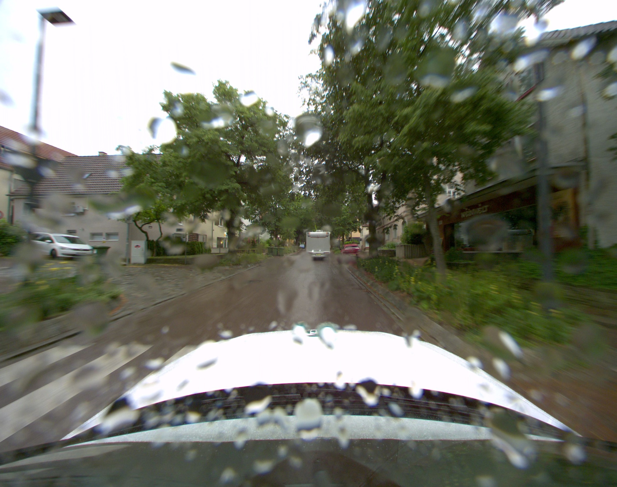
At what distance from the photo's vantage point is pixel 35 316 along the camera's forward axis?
391 cm

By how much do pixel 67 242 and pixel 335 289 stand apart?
20.8 meters

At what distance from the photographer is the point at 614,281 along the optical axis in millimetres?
5119

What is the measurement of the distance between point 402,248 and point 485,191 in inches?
379

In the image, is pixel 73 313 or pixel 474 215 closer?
pixel 73 313

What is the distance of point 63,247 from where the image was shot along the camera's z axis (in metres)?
14.5

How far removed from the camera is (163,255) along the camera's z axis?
19.4 m

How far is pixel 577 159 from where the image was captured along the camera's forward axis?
24.8ft

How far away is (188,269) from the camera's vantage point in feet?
43.9

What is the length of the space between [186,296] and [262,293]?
231 cm

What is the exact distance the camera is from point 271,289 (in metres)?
7.72

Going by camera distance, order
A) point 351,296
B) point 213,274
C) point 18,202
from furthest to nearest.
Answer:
point 18,202
point 213,274
point 351,296

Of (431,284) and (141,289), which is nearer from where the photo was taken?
(431,284)

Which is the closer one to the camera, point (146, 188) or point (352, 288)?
point (352, 288)

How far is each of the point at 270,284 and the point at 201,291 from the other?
7.80 ft

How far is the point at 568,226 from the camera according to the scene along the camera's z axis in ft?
25.3

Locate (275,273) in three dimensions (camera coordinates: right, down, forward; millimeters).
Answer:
(-1942, 1619, 11955)

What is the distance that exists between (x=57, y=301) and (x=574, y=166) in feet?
46.1

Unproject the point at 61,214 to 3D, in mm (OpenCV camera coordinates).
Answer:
(-20163, -2159, 18513)

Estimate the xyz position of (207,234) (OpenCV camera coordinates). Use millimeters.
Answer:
(-13848, -1032, 30420)

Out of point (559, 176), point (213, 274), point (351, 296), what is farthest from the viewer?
point (213, 274)

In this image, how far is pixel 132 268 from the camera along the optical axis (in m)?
12.8

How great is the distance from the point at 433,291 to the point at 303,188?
6881 mm
